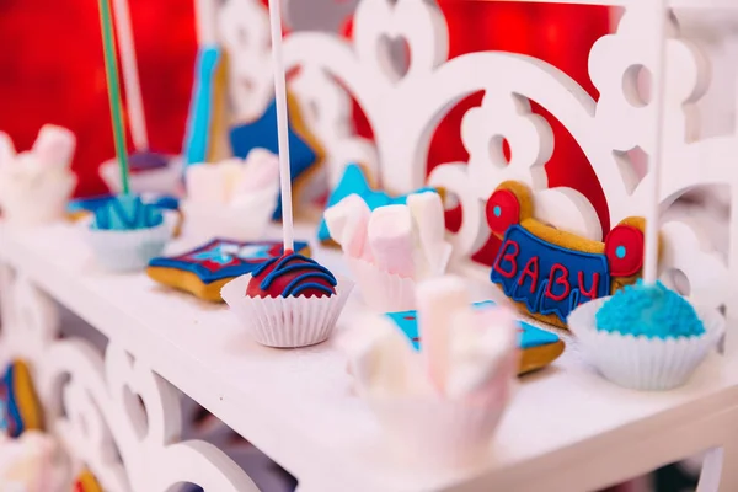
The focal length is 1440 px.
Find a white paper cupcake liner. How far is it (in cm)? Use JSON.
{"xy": [643, 351], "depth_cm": 53.2}
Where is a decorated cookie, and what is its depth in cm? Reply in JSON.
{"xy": [528, 340], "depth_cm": 55.5}
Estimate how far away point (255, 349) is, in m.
0.59
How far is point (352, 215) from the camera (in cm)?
62.7
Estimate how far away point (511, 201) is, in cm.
63.5
